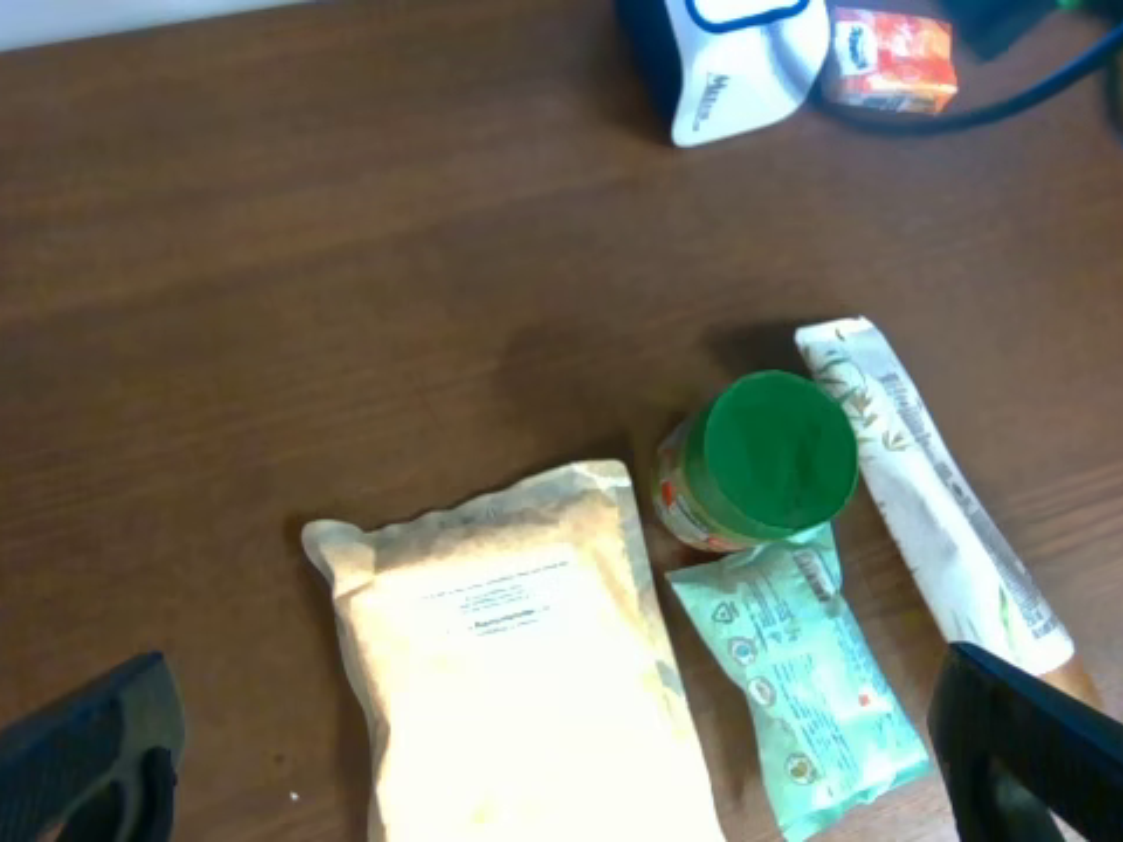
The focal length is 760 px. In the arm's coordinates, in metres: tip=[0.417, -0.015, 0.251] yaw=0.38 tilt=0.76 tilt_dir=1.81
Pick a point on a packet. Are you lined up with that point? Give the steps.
Packet: at (504, 635)
Where the gripper would land, going straight down: (482, 663)
Gap right in the image ≈ 0.009 m
Gap up in the image ≈ 0.012 m
Image right, in the arm's axes = (cos(yaw), sin(yaw)) = (cos(0.38), sin(0.38)) = (0.929, 0.371)
Image up, in the arm's axes = (-sin(yaw), cos(yaw)) = (-0.371, 0.929)
Move = gap right × image right + gap up × image up = 0.009 × (0.929, 0.371) + 0.012 × (-0.371, 0.929) = (0.004, 0.014) m
New position = tip + move = (0.417, -0.015) + (0.004, 0.014) = (0.421, -0.001) m
Distance to move = √(0.004² + 0.014²) = 0.015 m
Lined up (within 0.02 m)? 0.015 < 0.02, so yes
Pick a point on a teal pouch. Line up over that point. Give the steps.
Teal pouch: at (843, 751)
Where the gripper would land, going straight down: (482, 663)
Gap right in the image ≈ 0.154 m
Gap up in the image ≈ -0.036 m
Image right, in the arm's axes = (cos(yaw), sin(yaw)) = (cos(0.38), sin(0.38)) = (0.929, 0.371)
Image up, in the arm's axes = (-sin(yaw), cos(yaw)) = (-0.371, 0.929)
Move = gap right × image right + gap up × image up = 0.154 × (0.929, 0.371) + (-0.036) × (-0.371, 0.929) = (0.156, 0.024) m
New position = tip + move = (0.417, -0.015) + (0.156, 0.024) = (0.573, 0.009) m
Distance to move = √(0.156² + 0.024²) = 0.158 m
Already lined up (within 0.02 m)? 0.158 ≥ 0.02, so no
